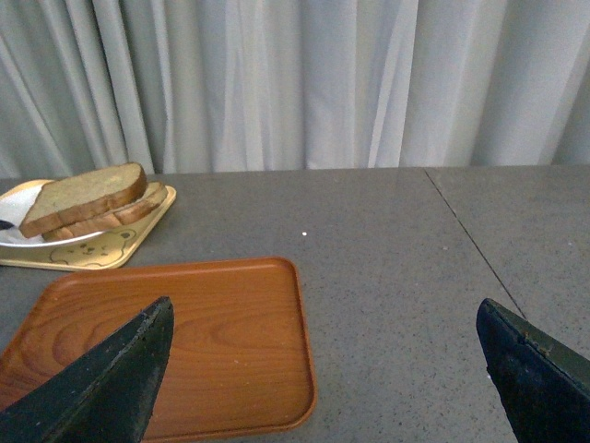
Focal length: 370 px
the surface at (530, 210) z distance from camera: 0.586 m
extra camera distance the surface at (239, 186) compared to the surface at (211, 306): 0.259 m
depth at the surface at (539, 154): 0.703 m
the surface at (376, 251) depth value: 0.501 m
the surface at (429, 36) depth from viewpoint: 0.575 m
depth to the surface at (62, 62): 0.592 m
